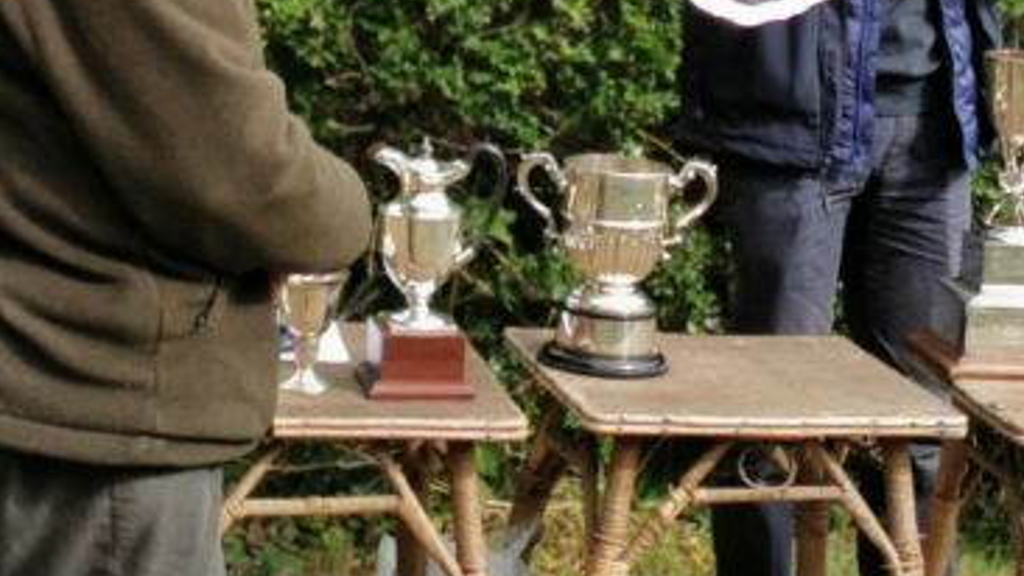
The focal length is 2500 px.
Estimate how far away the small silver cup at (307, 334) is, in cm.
382.4
